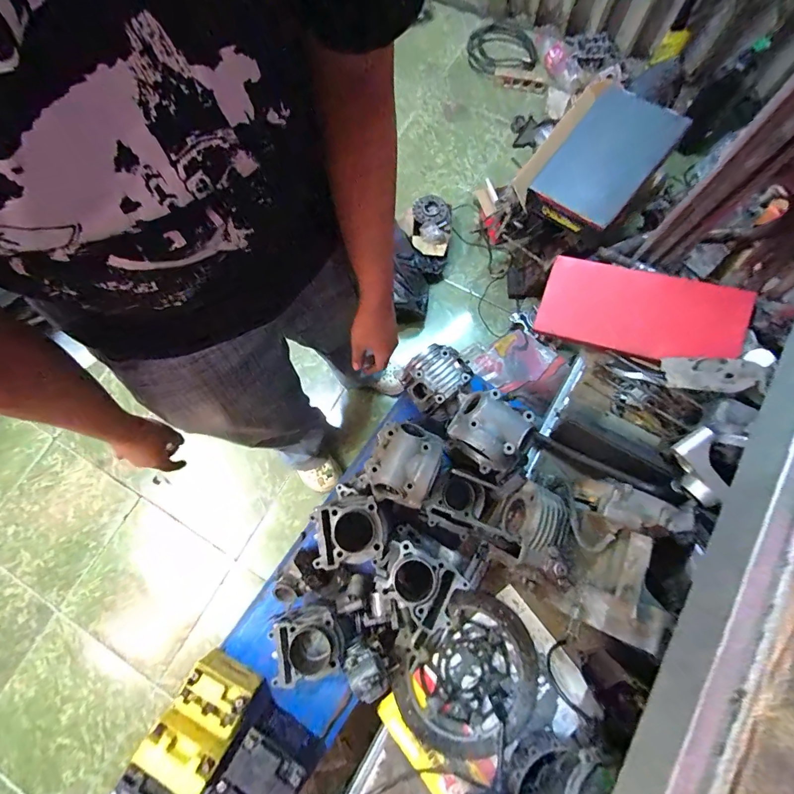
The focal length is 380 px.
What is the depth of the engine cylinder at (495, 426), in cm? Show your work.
Edges: (459, 396), (524, 447)
Real size ~ 14.1 cm
Size in the image = sqrt((524 - 459)**2 + (447 - 396)**2) = 83 px
Distance = focal length * real size / size in the image = 380 * 14.1 / 83 = 64.6 cm
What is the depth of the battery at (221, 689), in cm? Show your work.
Edges: (241, 663), (199, 727)
Real size ~ 13.3 cm
Size in the image = sqrt((241 - 199)**2 + (727 - 663)**2) = 77 px
Distance = focal length * real size / size in the image = 380 * 13.3 / 77 = 65.6 cm
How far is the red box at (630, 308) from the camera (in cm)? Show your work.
Edges: (541, 296), (746, 335)
Real size ~ 43.3 cm
Size in the image = sqrt((746 - 541)**2 + (335 - 296)**2) = 209 px
Distance = focal length * real size / size in the image = 380 * 43.3 / 209 = 78.7 cm
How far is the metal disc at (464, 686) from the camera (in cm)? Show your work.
Edges: (519, 617), (417, 739)
Real size ~ 27.9 cm
Size in the image = sqrt((519 - 417)**2 + (739 - 617)**2) = 159 px
Distance = focal length * real size / size in the image = 380 * 27.9 / 159 = 66.7 cm
